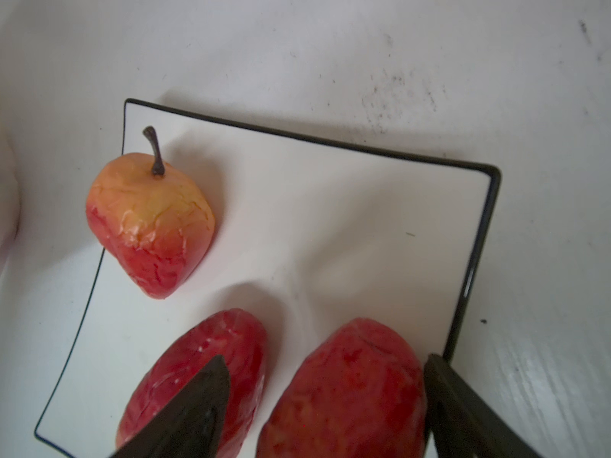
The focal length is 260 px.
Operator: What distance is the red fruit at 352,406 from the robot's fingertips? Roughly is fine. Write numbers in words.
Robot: Two centimetres.
